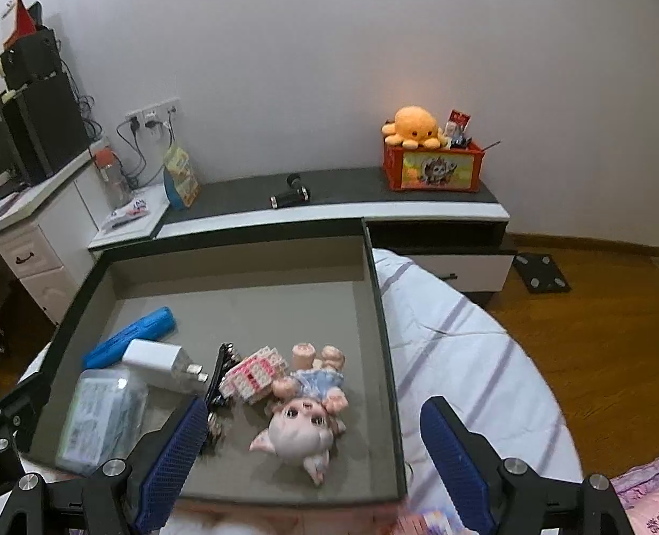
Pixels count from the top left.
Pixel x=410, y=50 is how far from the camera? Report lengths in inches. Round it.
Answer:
about 38in
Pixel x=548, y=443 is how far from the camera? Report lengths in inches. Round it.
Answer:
about 7in
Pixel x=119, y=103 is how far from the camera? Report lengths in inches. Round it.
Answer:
about 39in
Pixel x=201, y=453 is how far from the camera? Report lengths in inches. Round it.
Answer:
about 7in
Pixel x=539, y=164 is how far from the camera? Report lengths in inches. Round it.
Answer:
about 47in
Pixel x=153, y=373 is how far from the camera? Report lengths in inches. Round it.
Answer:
about 8in
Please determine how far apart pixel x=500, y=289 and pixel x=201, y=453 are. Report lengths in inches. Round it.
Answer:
about 48in
